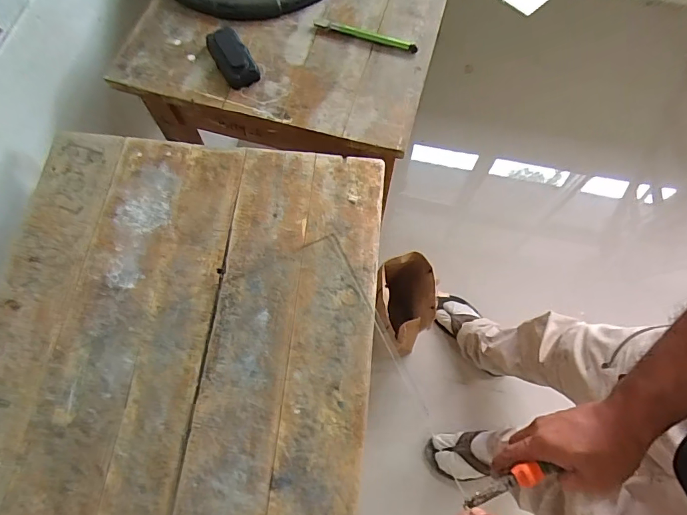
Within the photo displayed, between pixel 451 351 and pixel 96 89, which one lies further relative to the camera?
pixel 451 351

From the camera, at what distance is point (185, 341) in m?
0.509

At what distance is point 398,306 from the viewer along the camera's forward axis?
1109mm

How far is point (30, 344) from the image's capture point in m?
0.506

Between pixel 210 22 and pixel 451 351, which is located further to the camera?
pixel 451 351

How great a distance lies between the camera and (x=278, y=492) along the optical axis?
1.484 ft

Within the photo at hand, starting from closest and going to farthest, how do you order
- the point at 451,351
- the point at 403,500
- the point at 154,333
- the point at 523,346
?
1. the point at 154,333
2. the point at 523,346
3. the point at 403,500
4. the point at 451,351

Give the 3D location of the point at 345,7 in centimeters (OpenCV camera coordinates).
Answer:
(0.3, -43.1, 73.9)

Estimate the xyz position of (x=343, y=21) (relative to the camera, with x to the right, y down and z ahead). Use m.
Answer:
(0.001, -0.403, 0.732)

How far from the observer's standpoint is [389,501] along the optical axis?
109.3 cm

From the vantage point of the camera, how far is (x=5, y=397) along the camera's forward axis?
48.3cm

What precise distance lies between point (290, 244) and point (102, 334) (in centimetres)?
24.7

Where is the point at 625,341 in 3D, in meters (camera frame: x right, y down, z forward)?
(0.419, 0.124, 0.638)

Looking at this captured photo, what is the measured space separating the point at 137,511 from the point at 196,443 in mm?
83

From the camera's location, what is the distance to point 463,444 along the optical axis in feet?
3.640

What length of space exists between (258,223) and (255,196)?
0.041 meters

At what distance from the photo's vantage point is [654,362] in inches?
15.67

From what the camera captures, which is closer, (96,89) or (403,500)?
(96,89)

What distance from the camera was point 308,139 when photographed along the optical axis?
26.32 inches

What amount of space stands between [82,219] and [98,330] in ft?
0.508

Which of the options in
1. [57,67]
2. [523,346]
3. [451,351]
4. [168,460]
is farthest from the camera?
[451,351]

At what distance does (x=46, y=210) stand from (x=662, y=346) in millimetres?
726

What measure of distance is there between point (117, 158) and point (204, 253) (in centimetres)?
19.4
